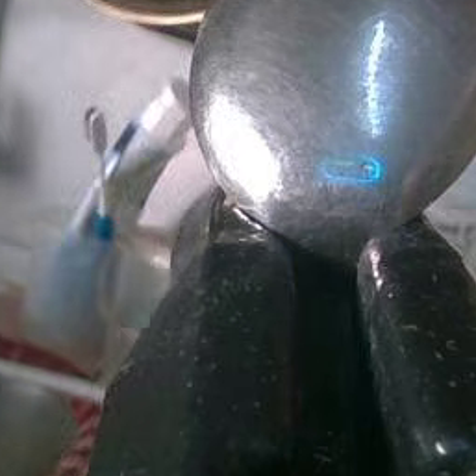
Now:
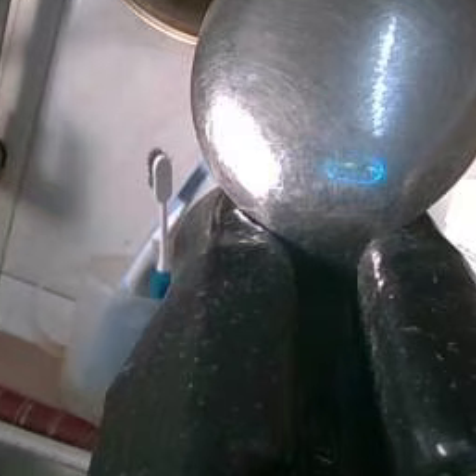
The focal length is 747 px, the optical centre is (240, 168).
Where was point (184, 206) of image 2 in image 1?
[118, 157]
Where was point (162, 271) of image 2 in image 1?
[103, 215]
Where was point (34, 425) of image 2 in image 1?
out of view
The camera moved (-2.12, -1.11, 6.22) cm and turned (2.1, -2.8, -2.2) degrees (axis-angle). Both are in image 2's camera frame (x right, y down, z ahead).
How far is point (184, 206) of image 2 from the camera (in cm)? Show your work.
Match in image 1: (118, 157)
Lens distortion: small
With the camera's turn undone = (118, 157) rotated by (-2.1, 2.8, 2.2) degrees = (155, 180)
Shift in x = 155 − 184 = -29 px
Pixels from centre = 155 − 240 = -85 px
Depth = (focal length × move right − pixels from centre × move ahead) ÷ shift = (747 × (-2.12) − (-85) × 6.22) ÷ (-29) = (-1583.64 − (-528.7)) ÷ (-29) = -1054.94 ÷ (-29) = 36.4 cm
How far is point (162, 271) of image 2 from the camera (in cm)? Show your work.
Match in image 1: (103, 215)
Lens distortion: small
With the camera's turn undone = (103, 215) rotated by (-2.1, 2.8, 2.2) degrees = (138, 238)
Shift in y = 238 − 271 = -33 px
Pixels from centre = 238 − 168 = 70 px
Depth = (focal length × move down − pixels from centre × move ahead) ÷ shift = (747 × (-1.11) − 70 × 6.22) ÷ (-33) = (-829.17 − 435.4) ÷ (-33) = -1264.57 ÷ (-33) = 38.3 cm
